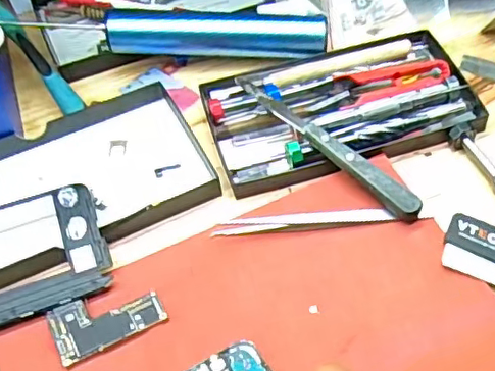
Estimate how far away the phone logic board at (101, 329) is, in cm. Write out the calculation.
Edge pixels: (53, 340), (156, 293)
True size ≈ 6.0 cm
Size in the image = √((156 - 53)² + (340 - 293)²) = 113 px
Focal length ≈ 580 px
Distance from the camera = focal length · true size / size in the image = 580 · 6.0 / 113 = 30.8 cm
